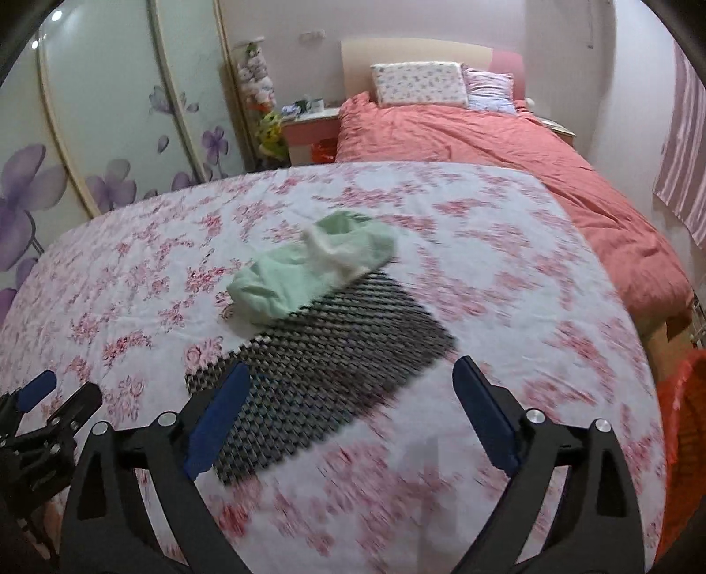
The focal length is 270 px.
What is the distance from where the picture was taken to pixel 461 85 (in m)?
1.432

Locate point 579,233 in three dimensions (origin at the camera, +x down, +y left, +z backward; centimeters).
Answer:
(-5.9, -24.6, -21.6)

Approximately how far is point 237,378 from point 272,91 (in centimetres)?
219.1

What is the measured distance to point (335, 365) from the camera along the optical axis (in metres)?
0.153

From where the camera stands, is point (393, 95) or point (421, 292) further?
point (393, 95)

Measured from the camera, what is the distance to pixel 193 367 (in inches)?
6.20

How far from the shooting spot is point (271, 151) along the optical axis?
1.904 metres

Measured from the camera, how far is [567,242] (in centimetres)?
20.7

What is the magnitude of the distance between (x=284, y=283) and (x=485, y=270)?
148 millimetres

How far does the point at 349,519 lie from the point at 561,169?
4.609 ft

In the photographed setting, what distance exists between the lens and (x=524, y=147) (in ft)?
3.440

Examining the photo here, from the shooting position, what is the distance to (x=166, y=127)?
1.009 metres

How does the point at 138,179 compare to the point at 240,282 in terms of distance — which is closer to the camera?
the point at 240,282

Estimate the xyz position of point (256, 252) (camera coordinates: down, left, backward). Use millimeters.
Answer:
(-31, 84, -227)

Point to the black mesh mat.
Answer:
(327, 349)

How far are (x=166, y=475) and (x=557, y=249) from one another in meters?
0.298

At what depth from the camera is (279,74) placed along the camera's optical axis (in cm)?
156.2

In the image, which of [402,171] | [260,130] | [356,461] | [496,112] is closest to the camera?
[356,461]
